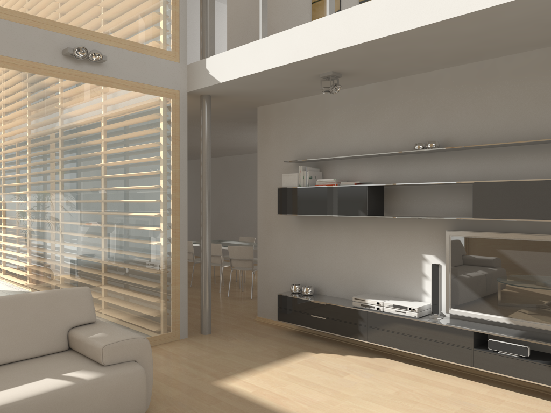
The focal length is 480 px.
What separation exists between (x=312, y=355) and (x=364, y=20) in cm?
305

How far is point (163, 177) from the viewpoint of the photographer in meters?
5.03

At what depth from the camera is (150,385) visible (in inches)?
131

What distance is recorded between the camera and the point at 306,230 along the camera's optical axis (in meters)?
5.48

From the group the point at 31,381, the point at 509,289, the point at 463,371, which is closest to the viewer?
the point at 31,381

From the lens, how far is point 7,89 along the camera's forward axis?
3964 millimetres

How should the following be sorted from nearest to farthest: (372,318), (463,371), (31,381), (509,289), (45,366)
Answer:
(31,381) < (45,366) < (509,289) < (463,371) < (372,318)

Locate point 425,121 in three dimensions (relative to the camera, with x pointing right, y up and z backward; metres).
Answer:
(1.40, 0.79, -4.45)

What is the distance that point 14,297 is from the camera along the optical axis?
10.8 feet

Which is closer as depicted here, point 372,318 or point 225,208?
point 372,318

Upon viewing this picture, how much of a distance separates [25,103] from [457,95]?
12.3ft

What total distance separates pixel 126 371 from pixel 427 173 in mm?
3060

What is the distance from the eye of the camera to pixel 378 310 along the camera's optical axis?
4506mm

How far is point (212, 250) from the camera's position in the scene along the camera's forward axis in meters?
8.01

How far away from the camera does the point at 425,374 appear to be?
4.14 metres

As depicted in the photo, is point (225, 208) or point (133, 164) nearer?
point (133, 164)

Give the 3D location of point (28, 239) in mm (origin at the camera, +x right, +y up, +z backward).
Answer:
(-2113, -283, -4086)

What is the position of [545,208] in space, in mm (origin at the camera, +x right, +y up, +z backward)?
(1962, -14, -3470)

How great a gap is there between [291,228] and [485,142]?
239cm

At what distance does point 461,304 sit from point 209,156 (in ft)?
9.89

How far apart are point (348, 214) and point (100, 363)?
2.62m

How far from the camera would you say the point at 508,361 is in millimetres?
3651

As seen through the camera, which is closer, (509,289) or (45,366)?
(45,366)
